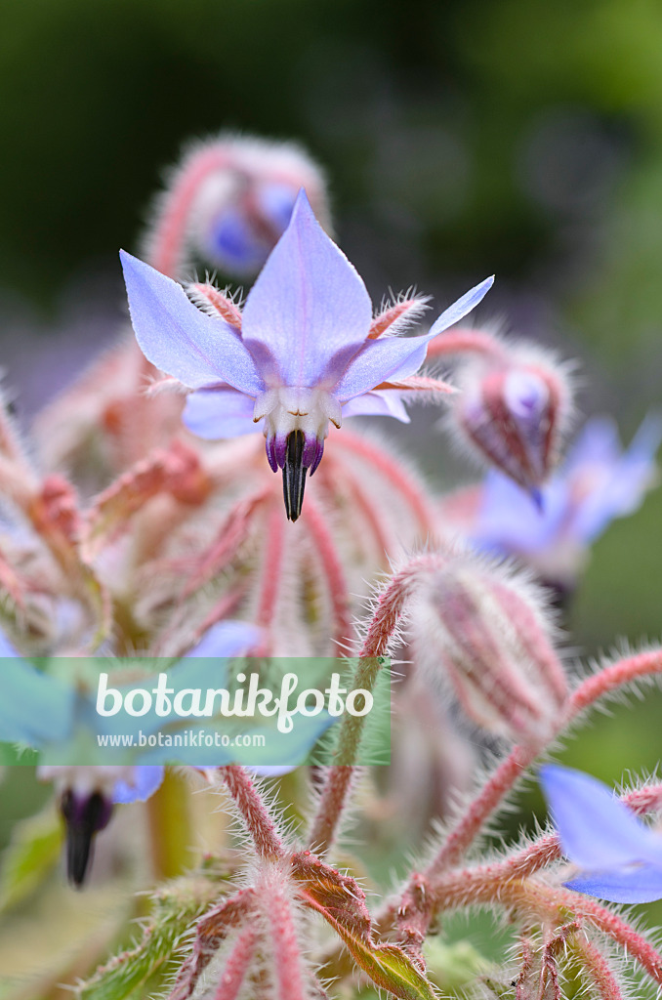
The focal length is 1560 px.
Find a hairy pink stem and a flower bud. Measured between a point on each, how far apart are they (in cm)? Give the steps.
Hairy pink stem: pixel (365, 682), depth ≈ 9.3 cm
Flower bud: pixel (490, 647), depth ≈ 10.9 cm
Offset across the image ≈ 0.9 cm
Depth offset = 10.9 - 9.3 = 1.6 cm
Distance = √(offset across the image² + depth offset²) = √(0.9² + 1.6²) = 1.8 cm
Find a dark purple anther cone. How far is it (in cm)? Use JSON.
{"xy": [82, 829], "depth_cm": 10.5}
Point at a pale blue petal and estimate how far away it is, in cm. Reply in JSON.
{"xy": [304, 304], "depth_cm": 9.0}
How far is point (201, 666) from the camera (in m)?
0.102
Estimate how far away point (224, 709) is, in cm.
10.1
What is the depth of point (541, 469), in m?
0.118
